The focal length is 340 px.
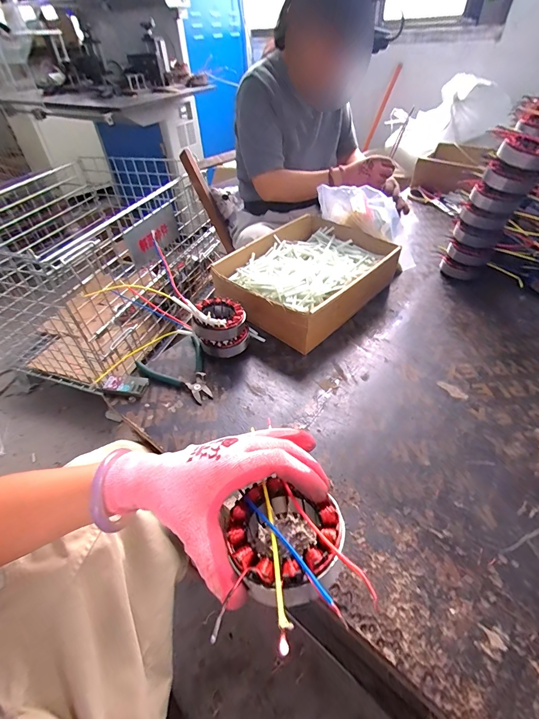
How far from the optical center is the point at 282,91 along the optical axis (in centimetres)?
87.3

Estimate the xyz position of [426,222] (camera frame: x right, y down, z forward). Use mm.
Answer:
(438, -381, 937)

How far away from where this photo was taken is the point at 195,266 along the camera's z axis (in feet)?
4.49

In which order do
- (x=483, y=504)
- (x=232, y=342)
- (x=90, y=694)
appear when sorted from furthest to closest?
1. (x=232, y=342)
2. (x=483, y=504)
3. (x=90, y=694)

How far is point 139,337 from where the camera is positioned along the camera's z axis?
1216 millimetres

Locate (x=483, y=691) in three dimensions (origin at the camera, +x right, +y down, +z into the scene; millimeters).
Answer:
(186, 288, 293)

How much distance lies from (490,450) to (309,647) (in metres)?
0.61

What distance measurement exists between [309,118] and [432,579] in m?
1.06

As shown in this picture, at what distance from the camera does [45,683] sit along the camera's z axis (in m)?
0.32

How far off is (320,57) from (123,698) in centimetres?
125.2

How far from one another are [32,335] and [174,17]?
1431 millimetres

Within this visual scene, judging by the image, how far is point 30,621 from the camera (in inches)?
12.89

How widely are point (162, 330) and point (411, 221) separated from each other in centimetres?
90.2

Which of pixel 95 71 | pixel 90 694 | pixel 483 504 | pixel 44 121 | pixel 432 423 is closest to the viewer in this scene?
pixel 90 694

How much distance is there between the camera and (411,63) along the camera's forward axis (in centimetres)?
150.5

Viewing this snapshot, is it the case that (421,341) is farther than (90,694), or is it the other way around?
(421,341)

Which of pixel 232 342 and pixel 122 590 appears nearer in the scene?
pixel 122 590

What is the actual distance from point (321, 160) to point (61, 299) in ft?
3.33

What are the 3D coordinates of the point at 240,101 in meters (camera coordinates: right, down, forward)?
(-0.074, -0.663, 0.864)

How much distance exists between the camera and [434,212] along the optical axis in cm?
99.2

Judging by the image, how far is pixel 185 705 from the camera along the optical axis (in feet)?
2.23

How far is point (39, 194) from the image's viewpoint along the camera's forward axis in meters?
1.38

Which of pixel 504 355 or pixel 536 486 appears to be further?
pixel 504 355
